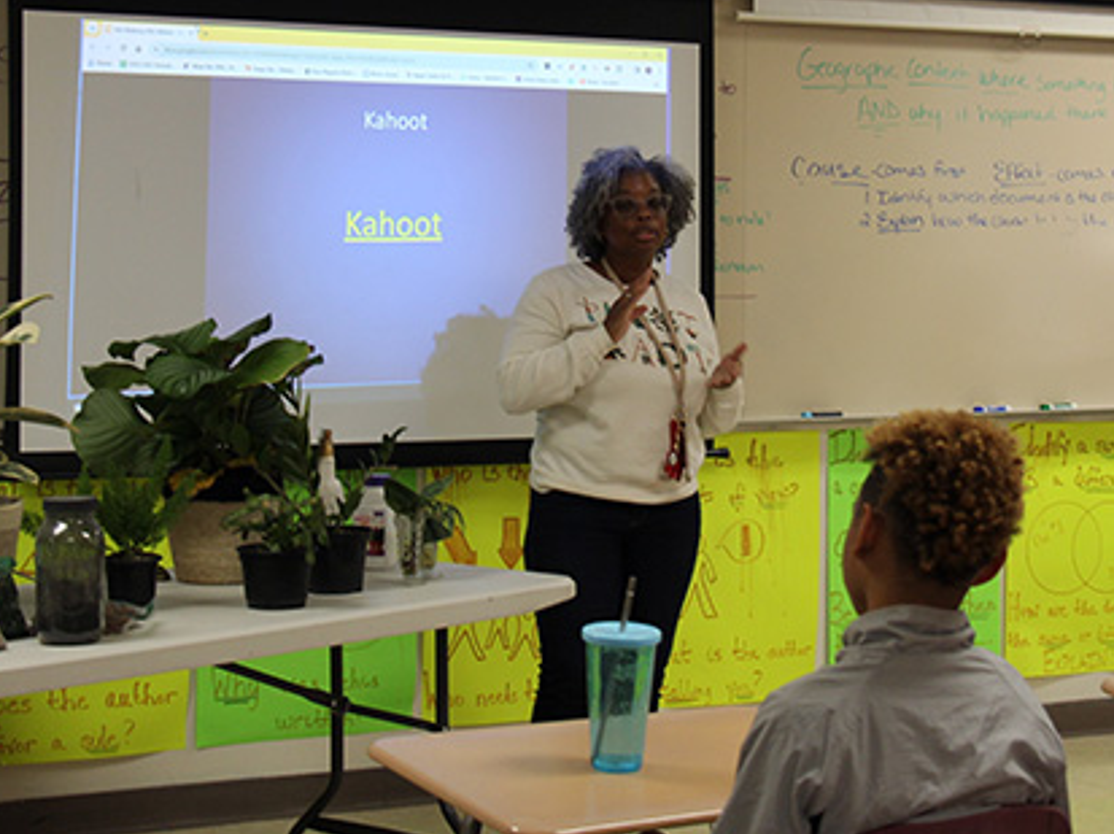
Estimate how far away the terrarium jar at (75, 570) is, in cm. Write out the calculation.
Opposite edges: (71, 495), (70, 645)
Actual span ≈ 23.6 cm
Span in pixels = √((71 − 70)² + (645 − 495)²) = 150 px
Focal length ≈ 1880 px
Depth = focal length × actual span / span in pixels = 1880 × 23.6 / 150 = 295.8 cm
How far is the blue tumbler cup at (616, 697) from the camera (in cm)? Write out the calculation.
Opposite edges: (621, 620), (621, 774)
Actual span ≈ 21.0 cm
Span in pixels = 774 − 620 = 154 px
Depth = focal length × actual span / span in pixels = 1880 × 21.0 / 154 = 256.4 cm
